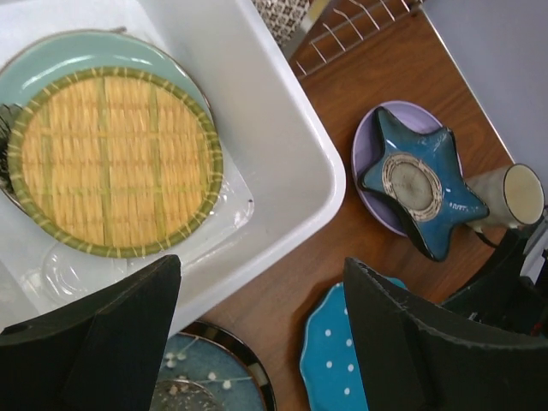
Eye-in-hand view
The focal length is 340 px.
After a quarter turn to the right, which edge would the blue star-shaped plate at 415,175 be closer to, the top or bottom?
bottom

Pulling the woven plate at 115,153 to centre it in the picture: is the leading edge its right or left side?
right

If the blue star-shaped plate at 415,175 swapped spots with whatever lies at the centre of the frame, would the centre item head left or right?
right

